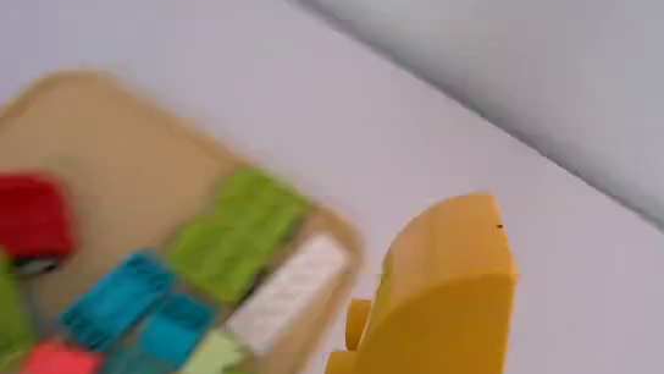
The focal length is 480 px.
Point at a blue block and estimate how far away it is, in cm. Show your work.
Pixel: (117, 302)
Edges: (100, 282), (137, 321)
Size in pixels = sqrt((137 - 100)^2 + (321 - 282)^2) = 54 px
True size: about 3.4 cm
Distance = focal length * true size / size in pixels = 480 * 3.4 / 54 = 30.2 cm
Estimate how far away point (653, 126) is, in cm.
42.3
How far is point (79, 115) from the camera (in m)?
0.34
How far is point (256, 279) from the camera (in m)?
0.33
